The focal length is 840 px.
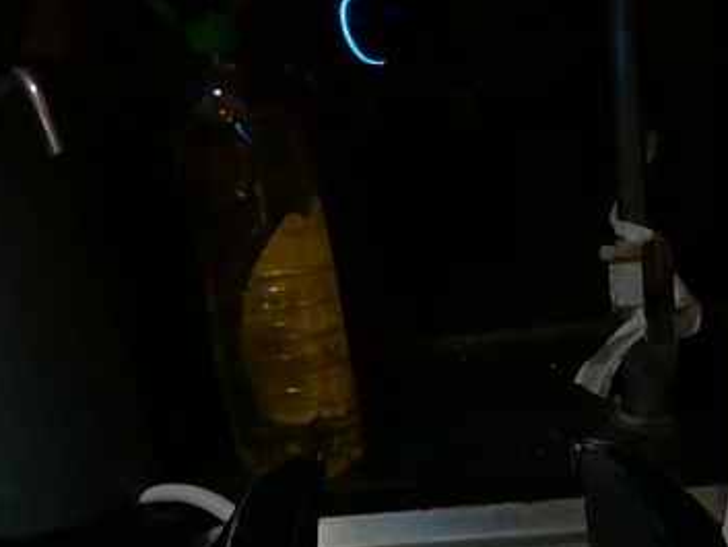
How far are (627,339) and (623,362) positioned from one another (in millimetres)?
15

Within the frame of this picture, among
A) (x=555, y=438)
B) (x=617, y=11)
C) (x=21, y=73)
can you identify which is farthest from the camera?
(x=555, y=438)

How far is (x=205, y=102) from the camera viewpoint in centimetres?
45.8

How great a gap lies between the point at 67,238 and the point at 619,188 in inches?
11.65

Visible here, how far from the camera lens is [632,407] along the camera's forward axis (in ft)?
1.513

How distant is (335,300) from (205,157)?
105 millimetres

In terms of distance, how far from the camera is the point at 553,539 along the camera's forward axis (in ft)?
1.398

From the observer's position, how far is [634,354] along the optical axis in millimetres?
424

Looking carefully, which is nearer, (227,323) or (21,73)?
(21,73)

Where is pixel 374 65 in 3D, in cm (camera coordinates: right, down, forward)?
(0.6, -12.3, 50.8)

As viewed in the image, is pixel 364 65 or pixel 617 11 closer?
pixel 617 11

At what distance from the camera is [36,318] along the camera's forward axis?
0.441 metres

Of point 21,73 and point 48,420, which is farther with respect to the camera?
point 48,420

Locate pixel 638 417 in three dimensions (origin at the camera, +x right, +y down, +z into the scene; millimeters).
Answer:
(157, 83, 465)

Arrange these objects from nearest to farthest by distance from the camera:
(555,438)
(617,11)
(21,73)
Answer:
1. (21,73)
2. (617,11)
3. (555,438)

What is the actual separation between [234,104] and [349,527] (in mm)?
238

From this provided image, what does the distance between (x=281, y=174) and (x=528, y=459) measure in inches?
8.34

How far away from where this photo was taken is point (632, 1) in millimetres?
413

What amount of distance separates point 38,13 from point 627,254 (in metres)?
0.388

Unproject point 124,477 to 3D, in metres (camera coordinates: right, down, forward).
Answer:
(-0.139, 0.119, 0.475)

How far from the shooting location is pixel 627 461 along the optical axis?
0.094 meters

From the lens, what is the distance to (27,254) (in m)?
0.437

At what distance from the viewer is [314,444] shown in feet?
1.614
